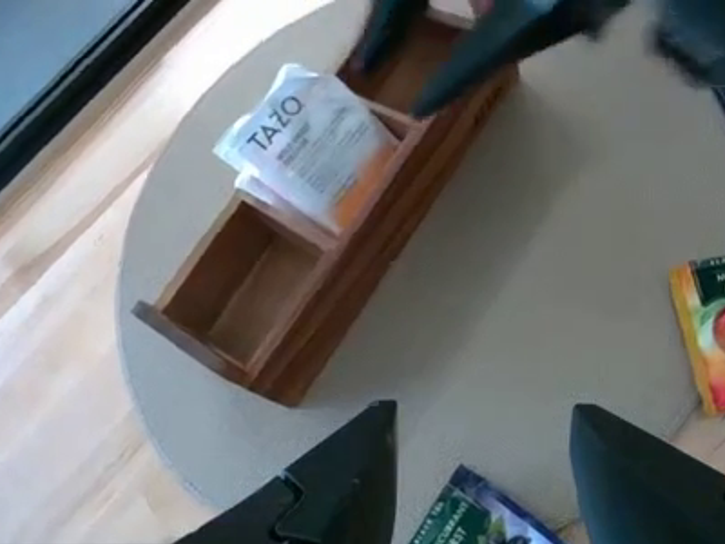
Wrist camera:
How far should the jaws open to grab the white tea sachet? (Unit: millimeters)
73 millimetres
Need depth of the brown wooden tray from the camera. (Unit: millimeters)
289 millimetres
